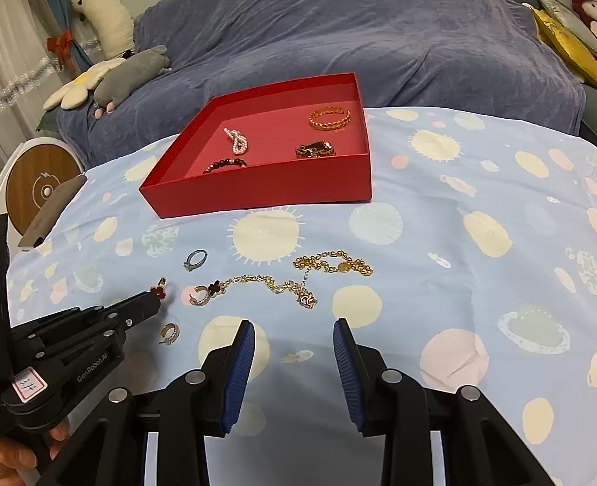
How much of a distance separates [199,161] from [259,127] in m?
0.103

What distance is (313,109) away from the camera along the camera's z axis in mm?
377

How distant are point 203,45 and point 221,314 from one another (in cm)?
134.1

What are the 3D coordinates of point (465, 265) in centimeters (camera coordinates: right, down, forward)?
(12.7, 1.5, 17.6)

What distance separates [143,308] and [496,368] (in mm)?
255

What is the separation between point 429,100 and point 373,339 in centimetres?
76.4

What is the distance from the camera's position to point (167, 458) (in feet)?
0.136

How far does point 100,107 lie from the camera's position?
893 millimetres

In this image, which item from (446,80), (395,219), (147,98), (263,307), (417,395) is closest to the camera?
(417,395)

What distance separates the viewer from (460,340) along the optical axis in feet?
0.476

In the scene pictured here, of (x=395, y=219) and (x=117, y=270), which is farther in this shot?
(x=117, y=270)

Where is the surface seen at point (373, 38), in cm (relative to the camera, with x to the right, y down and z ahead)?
(25.5, -69.8, 69.0)

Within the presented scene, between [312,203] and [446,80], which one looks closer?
[312,203]

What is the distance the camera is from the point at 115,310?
0.154m

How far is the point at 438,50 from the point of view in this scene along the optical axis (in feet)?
1.927

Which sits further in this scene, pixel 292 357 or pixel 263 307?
pixel 263 307

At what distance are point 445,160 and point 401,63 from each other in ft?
1.880

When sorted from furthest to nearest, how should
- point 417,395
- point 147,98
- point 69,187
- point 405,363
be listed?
point 147,98
point 69,187
point 405,363
point 417,395

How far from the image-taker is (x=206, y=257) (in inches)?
9.25

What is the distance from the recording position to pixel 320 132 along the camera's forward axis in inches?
12.97

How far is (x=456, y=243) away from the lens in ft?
0.620

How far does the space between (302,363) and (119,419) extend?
126 mm

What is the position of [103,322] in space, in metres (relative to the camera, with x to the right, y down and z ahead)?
(-0.126, 0.050, 0.134)
